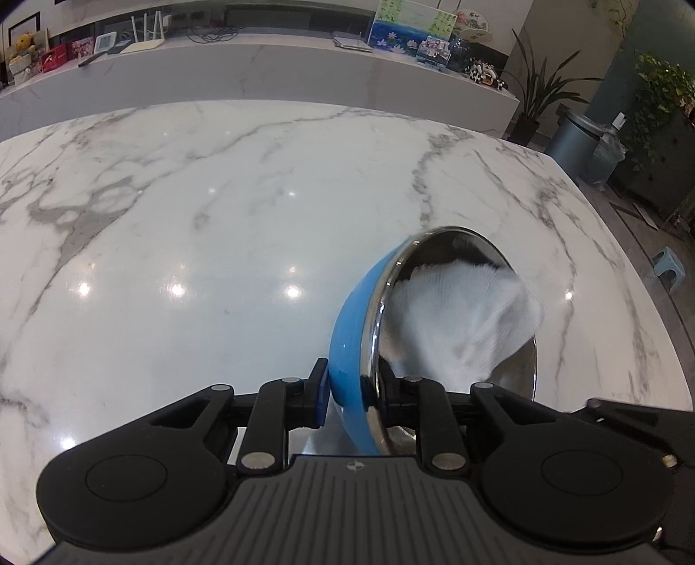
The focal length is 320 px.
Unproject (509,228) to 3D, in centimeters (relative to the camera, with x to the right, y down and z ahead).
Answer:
(18.2, -7.1, 34.5)

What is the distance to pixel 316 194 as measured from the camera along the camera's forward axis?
0.300 m

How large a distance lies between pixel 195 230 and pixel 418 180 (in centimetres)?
24.6

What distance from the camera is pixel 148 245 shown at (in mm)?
225

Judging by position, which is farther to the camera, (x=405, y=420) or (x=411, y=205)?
(x=411, y=205)

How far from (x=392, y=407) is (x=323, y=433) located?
0.331 feet

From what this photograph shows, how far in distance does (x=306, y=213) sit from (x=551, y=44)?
195.1 cm

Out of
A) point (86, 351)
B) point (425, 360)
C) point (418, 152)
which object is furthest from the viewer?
point (418, 152)

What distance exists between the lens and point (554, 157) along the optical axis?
145.5cm

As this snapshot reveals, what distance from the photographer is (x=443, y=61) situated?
117.9 cm

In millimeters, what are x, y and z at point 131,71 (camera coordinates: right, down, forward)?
(-923, -905, 879)

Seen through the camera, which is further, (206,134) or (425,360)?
(206,134)

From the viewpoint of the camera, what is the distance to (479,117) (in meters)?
1.343

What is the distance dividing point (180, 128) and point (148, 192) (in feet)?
0.439

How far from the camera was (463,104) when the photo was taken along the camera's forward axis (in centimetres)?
128.4

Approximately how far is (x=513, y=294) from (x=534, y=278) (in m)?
0.193

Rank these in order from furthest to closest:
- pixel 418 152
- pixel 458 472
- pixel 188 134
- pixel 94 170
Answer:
pixel 418 152, pixel 188 134, pixel 94 170, pixel 458 472

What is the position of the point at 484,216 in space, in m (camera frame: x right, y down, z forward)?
(0.150, -0.083, 0.344)

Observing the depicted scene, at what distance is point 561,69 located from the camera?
1.223 meters

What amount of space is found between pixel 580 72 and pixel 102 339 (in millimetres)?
2371

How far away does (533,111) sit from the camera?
4.560ft

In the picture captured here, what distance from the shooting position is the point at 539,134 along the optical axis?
64.29 inches

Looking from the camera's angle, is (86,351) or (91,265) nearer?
(86,351)
